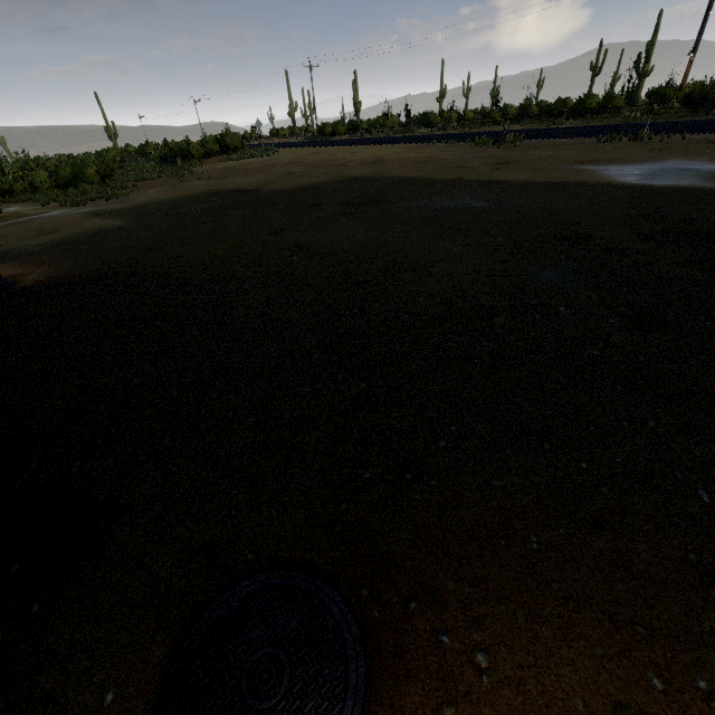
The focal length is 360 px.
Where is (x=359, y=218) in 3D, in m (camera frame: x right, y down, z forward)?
(0.04, -3.35, 8.60)

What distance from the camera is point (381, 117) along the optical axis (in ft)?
172

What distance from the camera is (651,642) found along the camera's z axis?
5.03 ft

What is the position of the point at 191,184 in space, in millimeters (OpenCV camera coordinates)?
(-8716, -9068, 18781)

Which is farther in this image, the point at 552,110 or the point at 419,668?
the point at 552,110

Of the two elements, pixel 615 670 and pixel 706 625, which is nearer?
pixel 615 670

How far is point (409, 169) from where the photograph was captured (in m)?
14.9

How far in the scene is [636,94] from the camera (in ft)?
141

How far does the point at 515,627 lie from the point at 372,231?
6.89 meters

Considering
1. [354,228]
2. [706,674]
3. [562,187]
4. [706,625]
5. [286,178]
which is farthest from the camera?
[286,178]

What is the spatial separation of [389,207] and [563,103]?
63.5m

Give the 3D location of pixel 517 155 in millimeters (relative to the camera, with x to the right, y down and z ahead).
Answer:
(6649, -8364, 14828)

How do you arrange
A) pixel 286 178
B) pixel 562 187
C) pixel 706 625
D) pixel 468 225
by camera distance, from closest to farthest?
pixel 706 625 → pixel 468 225 → pixel 562 187 → pixel 286 178

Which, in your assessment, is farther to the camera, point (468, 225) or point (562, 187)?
point (562, 187)

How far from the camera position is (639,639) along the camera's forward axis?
154cm

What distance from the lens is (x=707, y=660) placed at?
1467mm

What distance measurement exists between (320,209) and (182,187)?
1264 centimetres

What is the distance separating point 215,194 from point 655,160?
15455 mm

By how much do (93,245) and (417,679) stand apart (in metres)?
10.6

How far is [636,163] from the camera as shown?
1100 cm

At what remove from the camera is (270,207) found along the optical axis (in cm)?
1102

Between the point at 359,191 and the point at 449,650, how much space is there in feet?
39.8

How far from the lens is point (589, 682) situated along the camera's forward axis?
1442 millimetres
